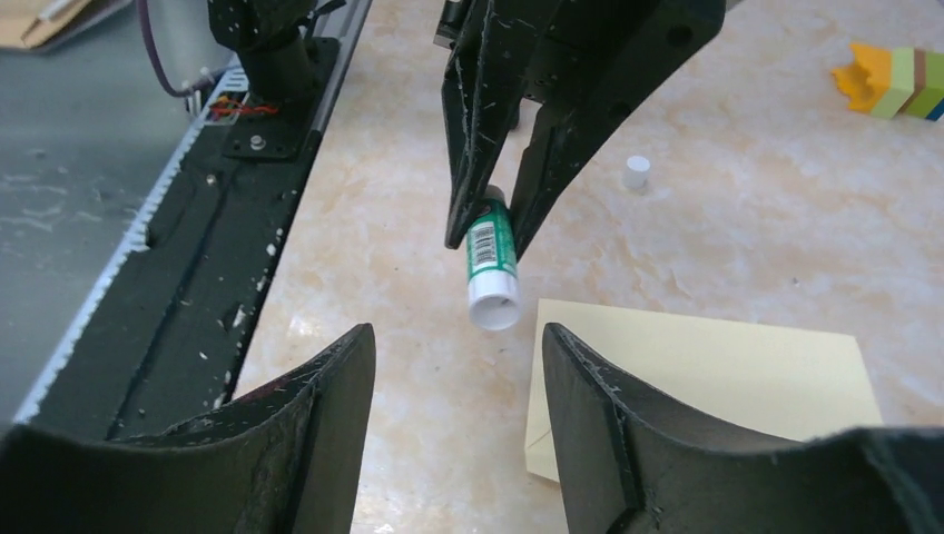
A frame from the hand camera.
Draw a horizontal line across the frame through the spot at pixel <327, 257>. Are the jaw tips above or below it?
below
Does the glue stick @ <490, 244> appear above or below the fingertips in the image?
above
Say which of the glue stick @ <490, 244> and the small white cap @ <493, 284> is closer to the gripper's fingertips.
the small white cap
